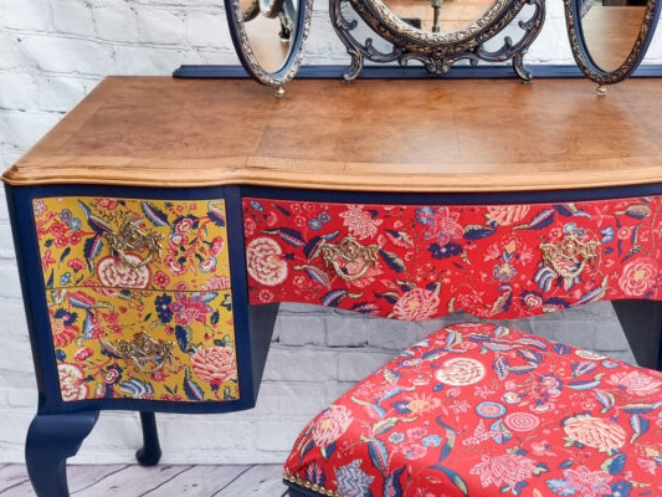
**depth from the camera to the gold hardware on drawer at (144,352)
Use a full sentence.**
The distance between the lens and the gold hardware on drawer at (144,352) is 1.96 metres.

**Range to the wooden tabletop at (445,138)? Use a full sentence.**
The scene depth at the wooden tabletop at (445,138) is 1.97 metres.

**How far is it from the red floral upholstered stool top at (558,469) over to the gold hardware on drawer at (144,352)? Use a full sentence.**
Between the red floral upholstered stool top at (558,469) and the gold hardware on drawer at (144,352), the distance is 0.62 metres.

